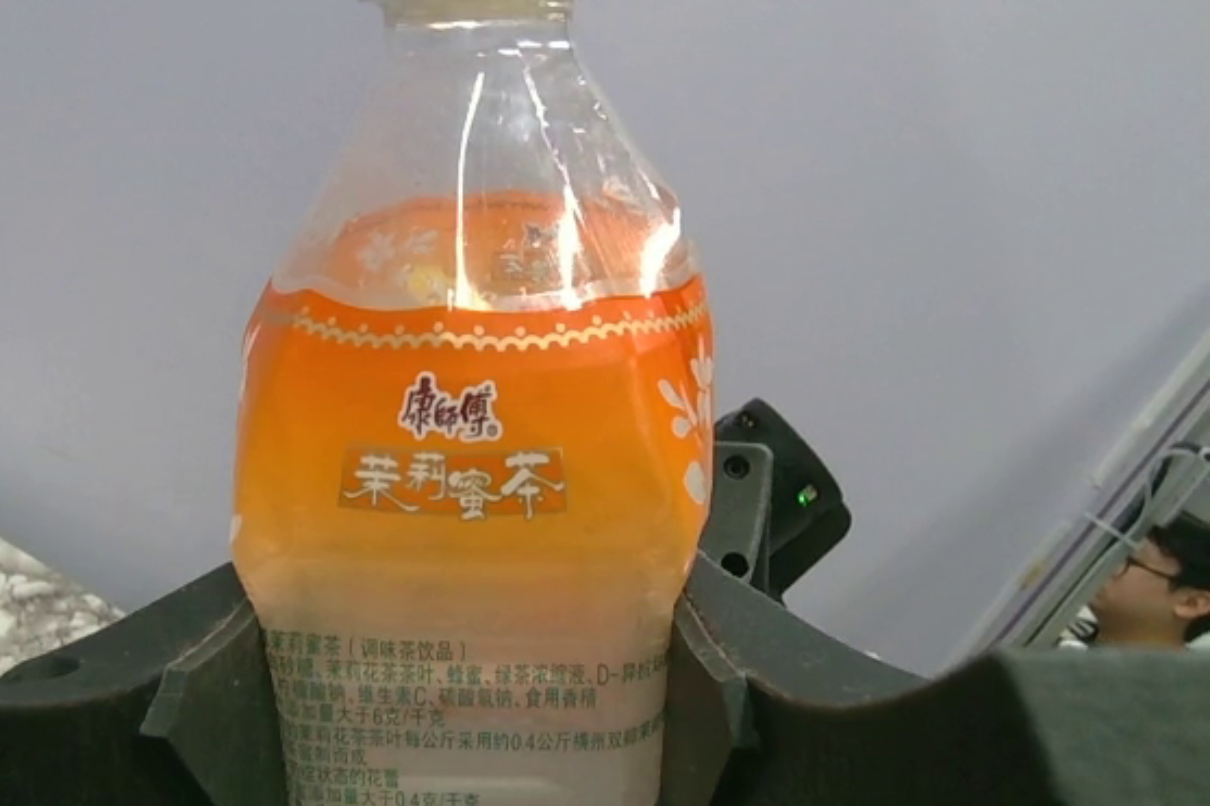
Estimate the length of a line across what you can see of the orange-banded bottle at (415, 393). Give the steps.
Real size ≈ 5.4 cm
Edge pixels: (242, 393), (711, 393)
Size in pixels = 711 − 242 = 469 px
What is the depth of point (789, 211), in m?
0.664
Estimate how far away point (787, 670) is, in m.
0.074
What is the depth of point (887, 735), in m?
0.044
